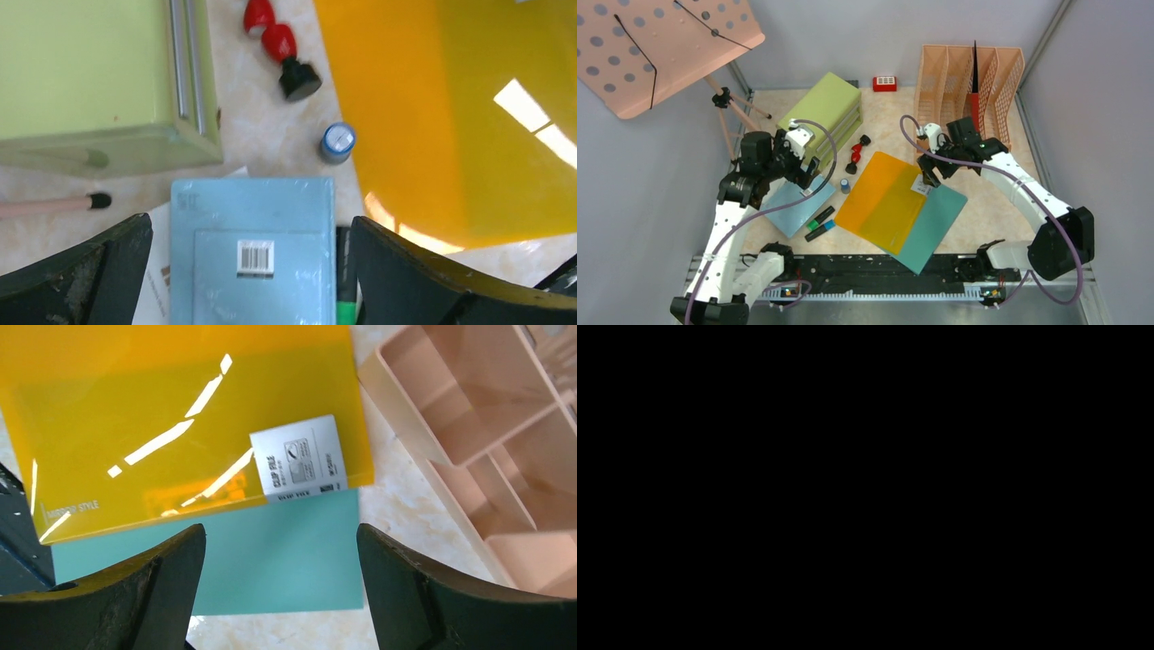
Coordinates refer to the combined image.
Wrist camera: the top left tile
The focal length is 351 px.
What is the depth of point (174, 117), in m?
0.218
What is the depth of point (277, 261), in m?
0.307
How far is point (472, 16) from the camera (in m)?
0.352
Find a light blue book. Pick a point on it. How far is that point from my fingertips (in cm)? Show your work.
Where the fingertips would meet: at (248, 226), depth ≈ 14.9 cm
Light blue book: at (250, 294), depth ≈ 30.7 cm
Forward = object depth - fingertip depth = 30.7 - 14.9 = 15.8 cm
Right of the fingertips ≈ 0.2 cm
Down from the fingertips ≈ 8.1 cm
Distance = sqrt(forward^2 + right^2 + down^2) = sqrt(15.8^2 + 0.2^2 + 8.1^2) = 17.8 cm
